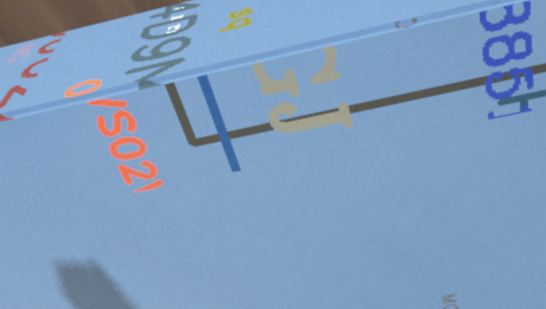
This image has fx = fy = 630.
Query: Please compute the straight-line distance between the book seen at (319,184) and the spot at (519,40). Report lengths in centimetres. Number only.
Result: 3.9
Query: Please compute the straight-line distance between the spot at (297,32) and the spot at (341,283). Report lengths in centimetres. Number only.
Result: 5.1
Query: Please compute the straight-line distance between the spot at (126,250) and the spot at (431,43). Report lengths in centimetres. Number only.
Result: 6.5
